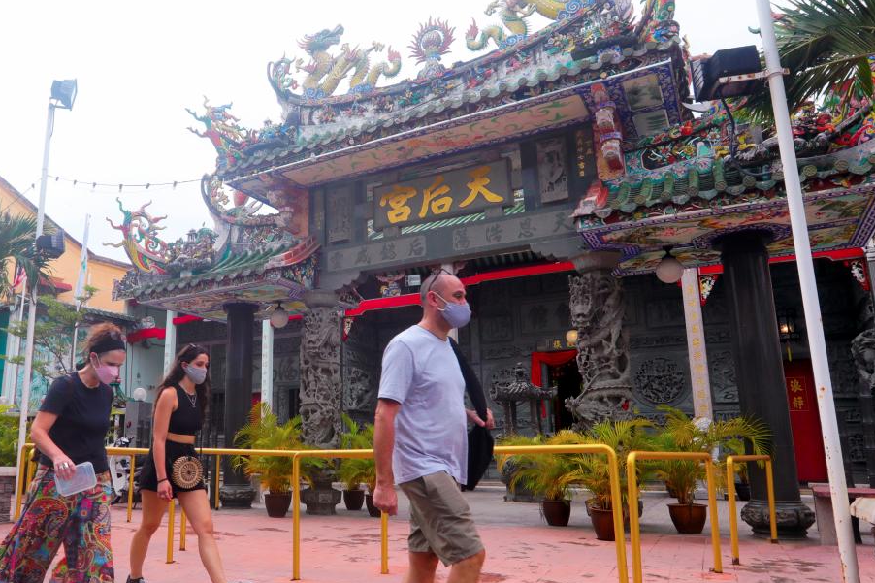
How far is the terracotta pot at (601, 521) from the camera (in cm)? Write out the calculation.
Endpoints: (601, 508), (601, 540)
Actual size ≈ 37.1 cm
Size in the image = 540 - 508 = 32 px
Focal length ≈ 630 px
Distance from the camera = focal length · actual size / size in the image = 630 · 37.1 / 32 = 730.4 cm
